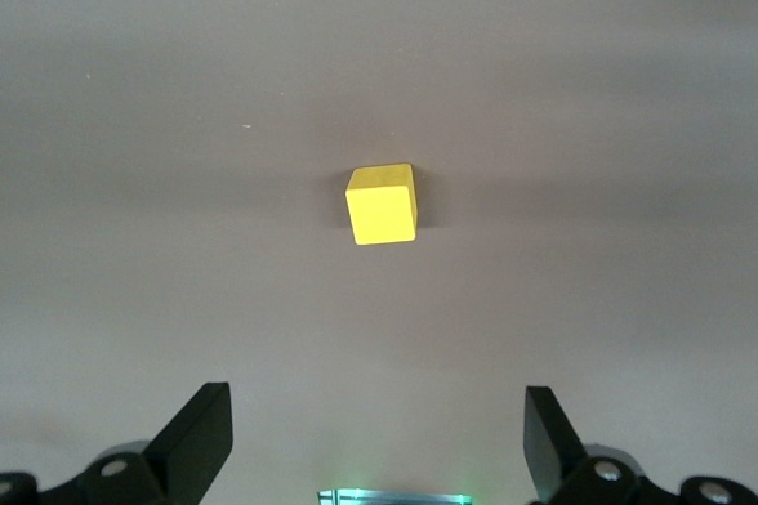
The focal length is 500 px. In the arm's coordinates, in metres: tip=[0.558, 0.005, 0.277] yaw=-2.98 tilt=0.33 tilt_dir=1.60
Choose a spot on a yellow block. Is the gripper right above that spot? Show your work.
Yellow block: at (382, 205)
Going straight down, the gripper lands at: (413, 144)
Offset right in the picture ≈ -0.022 m
Offset up in the picture ≈ -0.034 m
Picture right, in the arm's axes = (cos(yaw), sin(yaw)) = (cos(-2.98), sin(-2.98)) = (-0.987, -0.161)
Picture up, in the arm's axes = (-sin(yaw), cos(yaw)) = (0.161, -0.987)
Move = offset right × picture right + offset up × picture up = -0.022 × (-0.987, -0.161) + (-0.034) × (0.161, -0.987) = (0.016, 0.037) m
New position = tip + move = (0.558, 0.005) + (0.016, 0.037) = (0.574, 0.042) m
Distance to move = √(0.016² + 0.037²) = 0.040 m
Lined up (within 0.02 m)? 0.040 ≥ 0.02, so no
